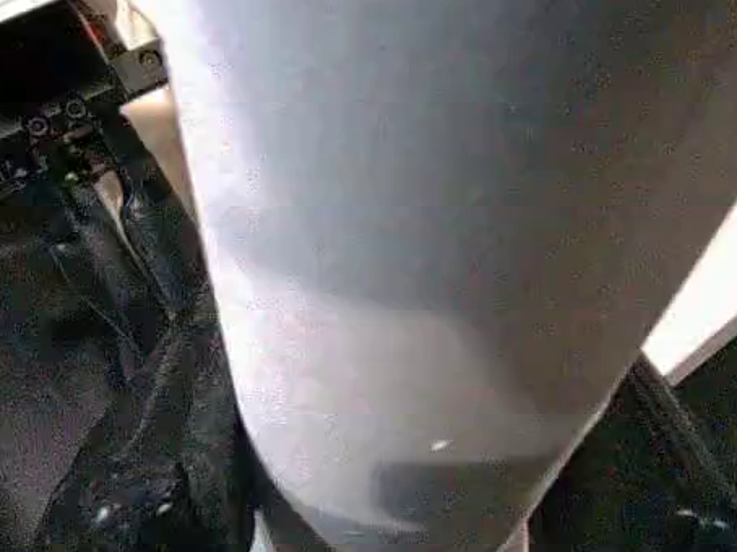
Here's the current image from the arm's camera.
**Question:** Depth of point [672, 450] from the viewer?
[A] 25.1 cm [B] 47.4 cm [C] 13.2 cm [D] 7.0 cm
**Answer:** D

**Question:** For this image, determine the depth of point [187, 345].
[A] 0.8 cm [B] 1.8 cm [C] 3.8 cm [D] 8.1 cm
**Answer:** D

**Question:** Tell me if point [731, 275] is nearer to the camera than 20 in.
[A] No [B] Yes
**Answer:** B

